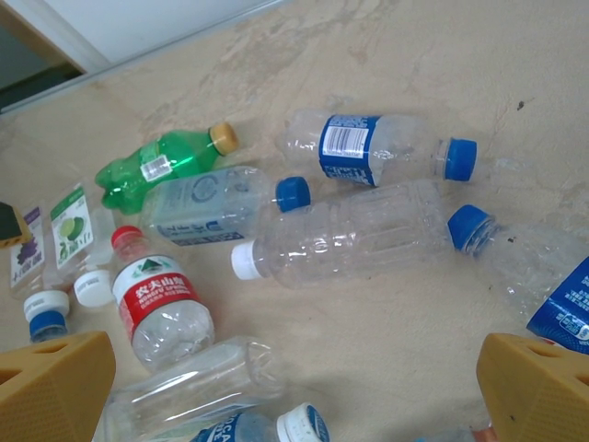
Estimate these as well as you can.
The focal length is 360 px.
<question>Along the image's horizontal, which way should someone push the blue-labelled bottle seen at (537, 262) to move it toward the yellow cap seen at (224, 137), right or left?</question>
<answer>left</answer>
<question>Moving your eyes downward from the top of the picture, which do you hit first: the white cap seen at (301, 424) or the blue-labelled bottle seen at (537, 262)?</question>
<answer>the blue-labelled bottle</answer>
<question>If this were one lens of a stereo pair, which would show the larger disparity between left and right images: the blue-labelled bottle seen at (537, 262) or the yellow cap seen at (224, 137)?</question>
<answer>the blue-labelled bottle</answer>
<question>If you spun the picture half a turn, which of the white cap seen at (301, 424) or the blue-labelled bottle seen at (537, 262) would sit lower in the frame?</question>
<answer>the blue-labelled bottle</answer>
<question>Viewed in portrait after a clockwise quarter-turn, does the blue-labelled bottle seen at (537, 262) lie toward the top or bottom?</question>
<answer>bottom</answer>
<question>A robot must reject the incorrect claim about distance to the camera. Which does it reject: the white cap seen at (301, 424) is nearer or the green bottle seen at (182, 154) is nearer?</question>
<answer>the green bottle is nearer</answer>
